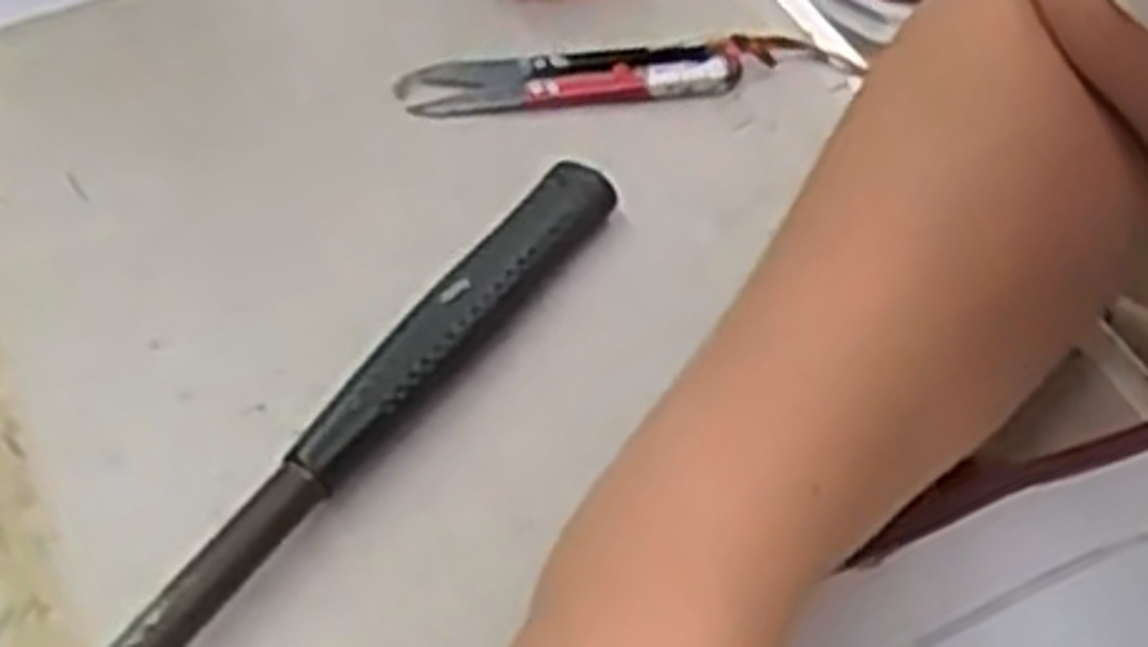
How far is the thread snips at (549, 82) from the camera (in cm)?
50.2
